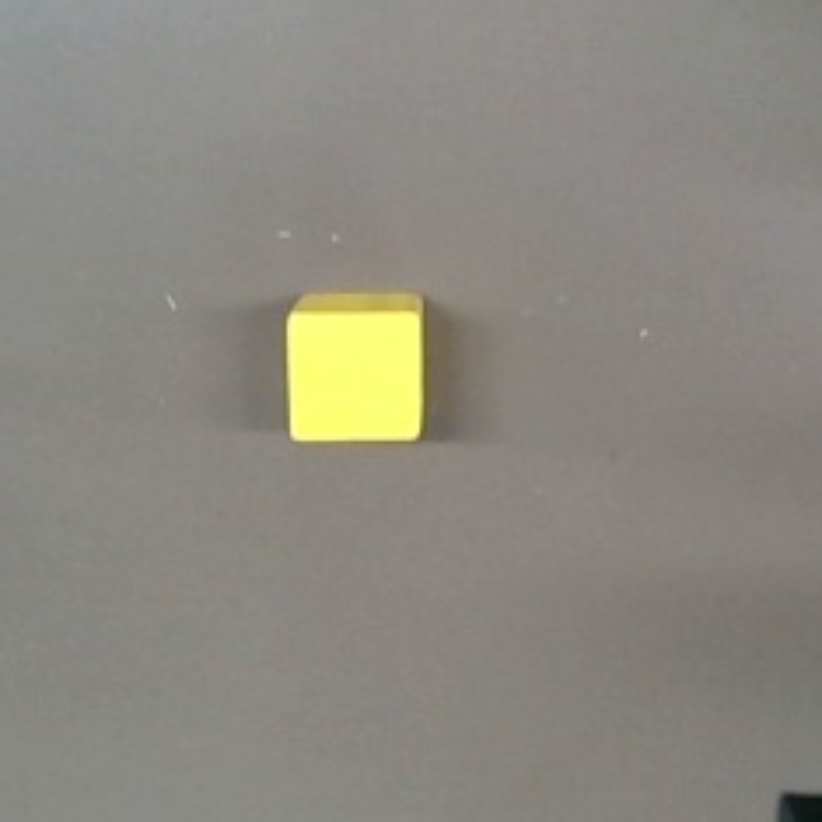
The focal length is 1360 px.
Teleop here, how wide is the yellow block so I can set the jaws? That'd be about 2.1 inches.
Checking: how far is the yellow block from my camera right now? 20.0 inches from the camera.
